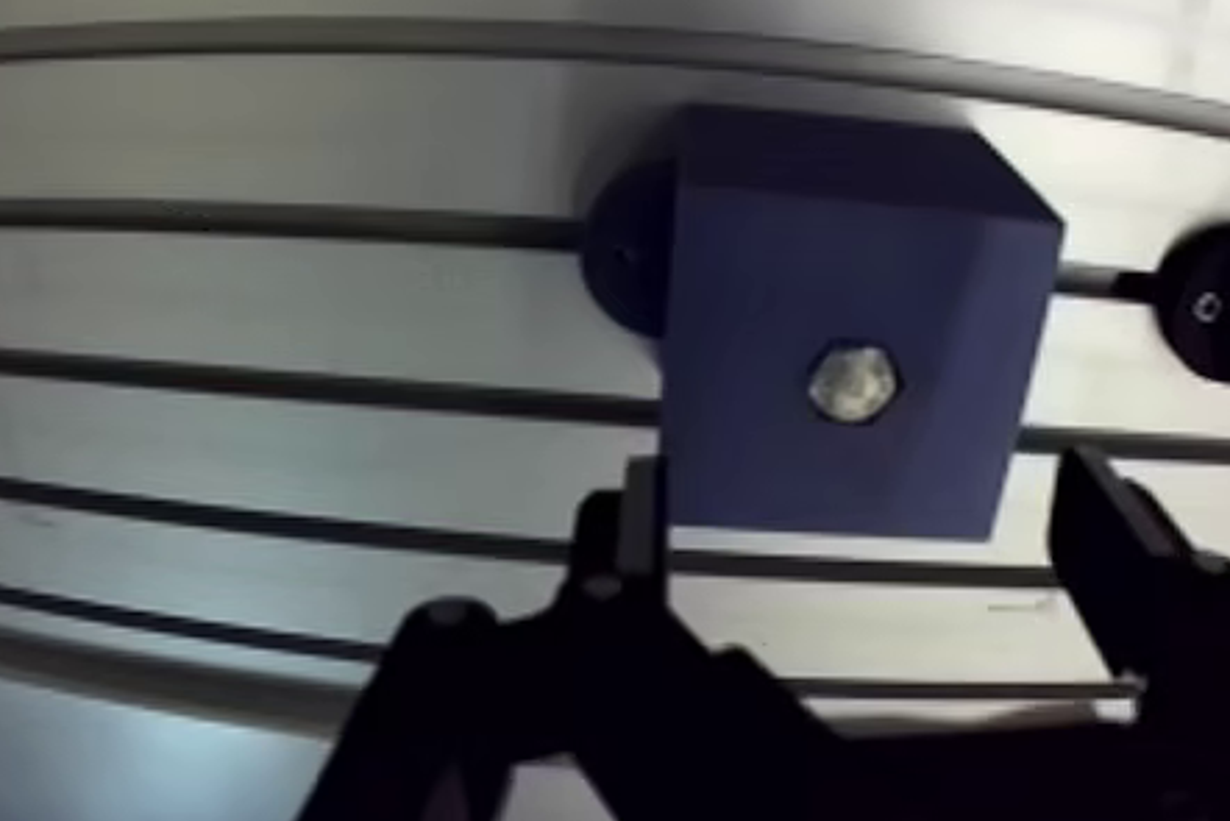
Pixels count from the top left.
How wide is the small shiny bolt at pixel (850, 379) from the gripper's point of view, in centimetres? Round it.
about 2 centimetres
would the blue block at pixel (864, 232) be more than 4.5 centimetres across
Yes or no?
yes
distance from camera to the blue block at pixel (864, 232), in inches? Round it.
about 8 inches
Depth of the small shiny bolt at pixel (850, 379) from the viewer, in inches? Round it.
about 8 inches
